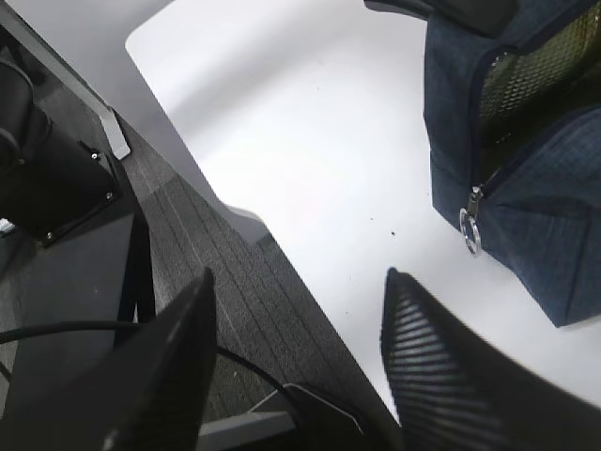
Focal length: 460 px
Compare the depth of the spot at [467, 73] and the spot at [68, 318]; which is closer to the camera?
The spot at [467, 73].
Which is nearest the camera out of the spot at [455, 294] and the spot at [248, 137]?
The spot at [455, 294].
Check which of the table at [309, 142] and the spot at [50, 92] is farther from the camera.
The spot at [50, 92].
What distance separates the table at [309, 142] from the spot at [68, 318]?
303 millimetres.
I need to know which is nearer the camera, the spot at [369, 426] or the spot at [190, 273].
The spot at [369, 426].
